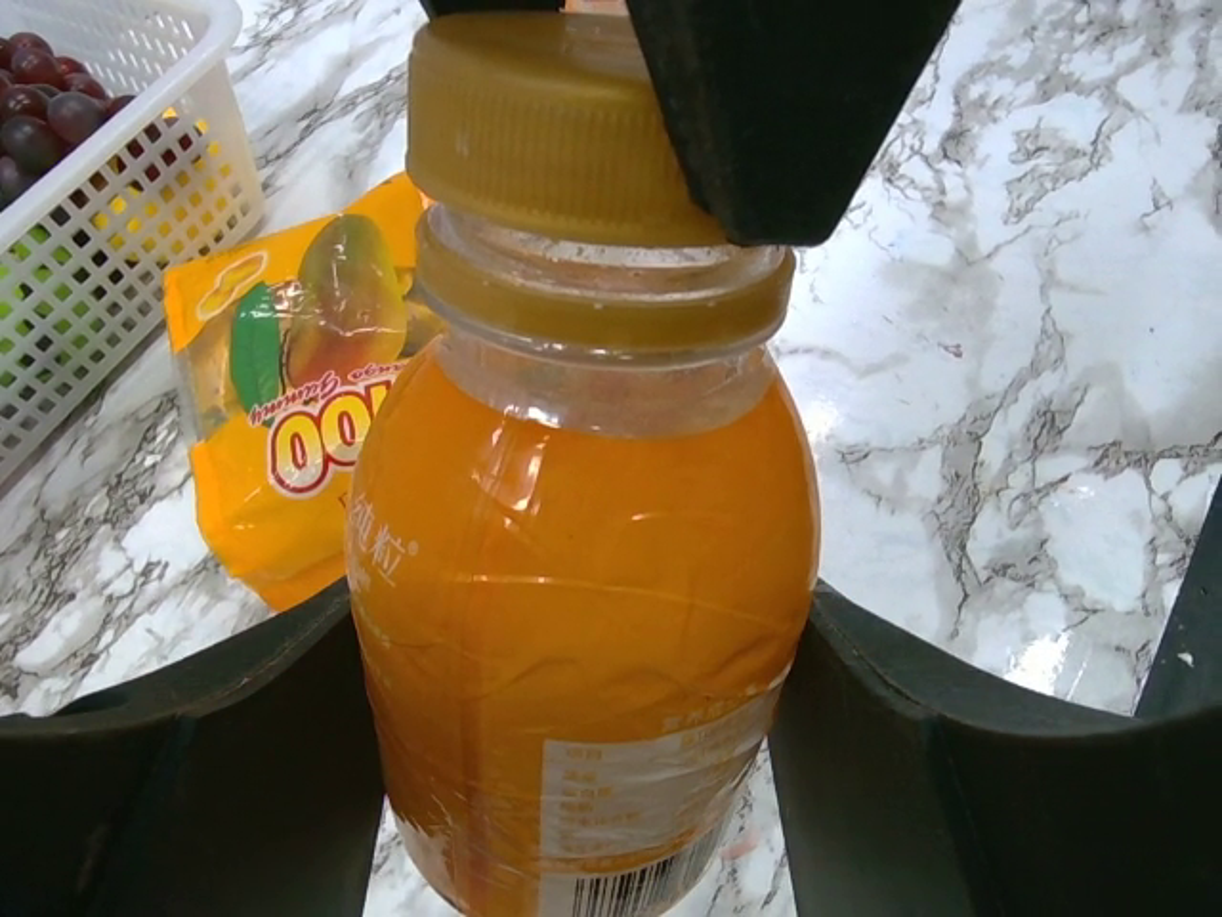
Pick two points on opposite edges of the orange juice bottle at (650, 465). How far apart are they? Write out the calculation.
Real size ≈ 5.4 cm
Opposite edges: (358, 465), (812, 465)
Size in pixels = 812 − 358 = 454 px
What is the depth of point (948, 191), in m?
0.364
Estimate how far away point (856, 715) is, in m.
0.082
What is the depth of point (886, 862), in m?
0.074
